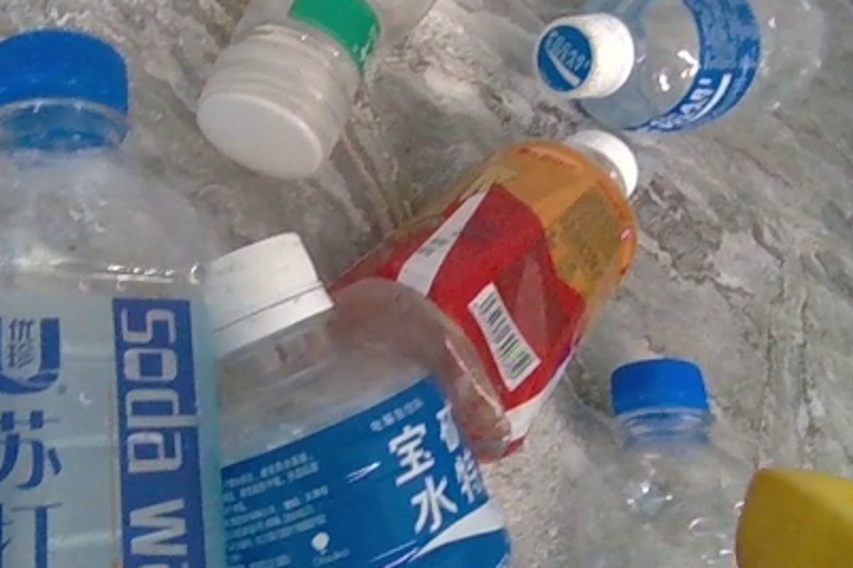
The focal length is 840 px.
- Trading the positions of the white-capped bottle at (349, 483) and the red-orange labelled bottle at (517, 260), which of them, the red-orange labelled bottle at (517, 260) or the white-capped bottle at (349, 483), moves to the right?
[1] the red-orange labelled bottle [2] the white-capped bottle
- [2] the white-capped bottle
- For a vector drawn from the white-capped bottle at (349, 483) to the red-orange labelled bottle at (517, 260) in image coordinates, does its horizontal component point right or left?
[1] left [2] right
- [2] right
